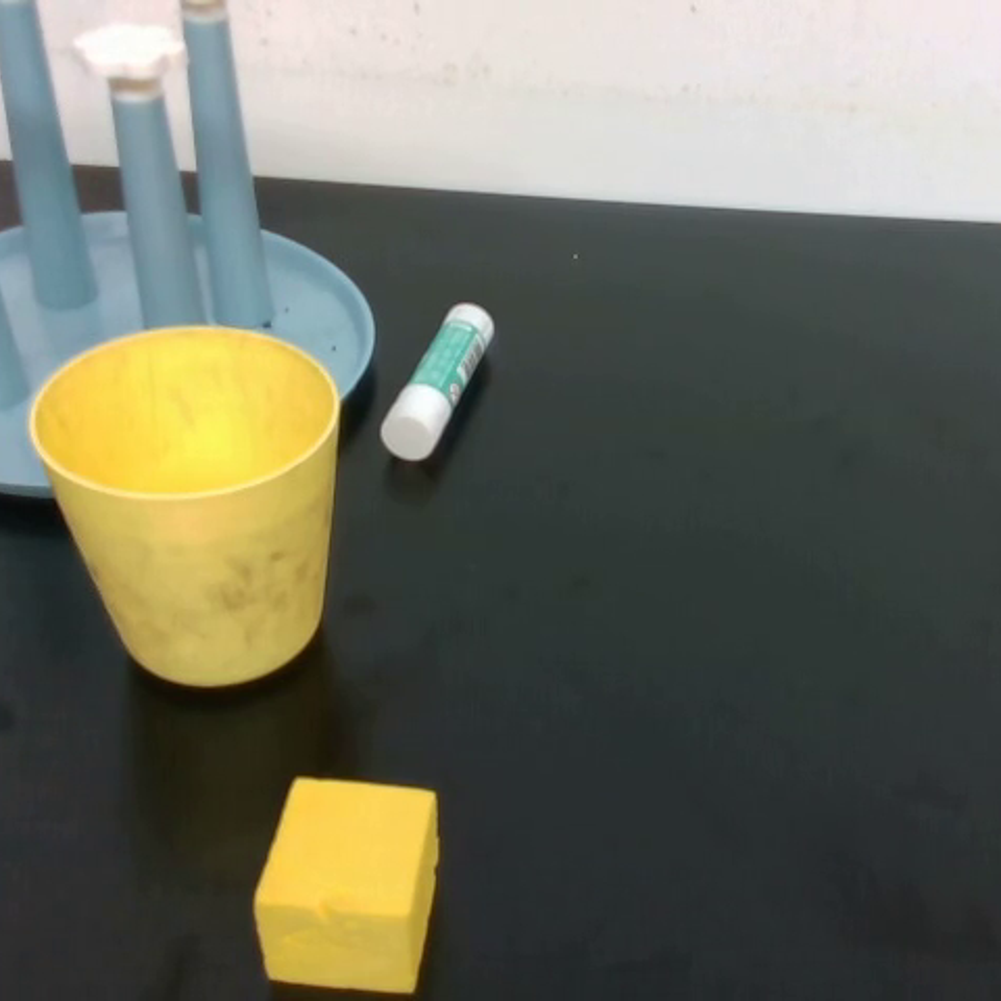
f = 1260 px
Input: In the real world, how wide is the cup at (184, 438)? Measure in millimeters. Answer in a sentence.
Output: The cup at (184, 438) is roughly 73 millimeters across.
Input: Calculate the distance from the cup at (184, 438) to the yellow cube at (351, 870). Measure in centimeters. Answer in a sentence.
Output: The cup at (184, 438) and the yellow cube at (351, 870) are 15.7 centimeters apart.
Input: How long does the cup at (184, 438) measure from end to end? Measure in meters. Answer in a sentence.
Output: Along its longest axis, the cup at (184, 438) measures 0.106 meters.
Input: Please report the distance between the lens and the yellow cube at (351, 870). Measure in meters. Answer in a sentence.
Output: In camera coordinates, the yellow cube at (351, 870) has a depth of 0.292 meters.
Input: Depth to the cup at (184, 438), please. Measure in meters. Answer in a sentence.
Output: Relative to the camera, the cup at (184, 438) sits at a depth of 0.385 meters.
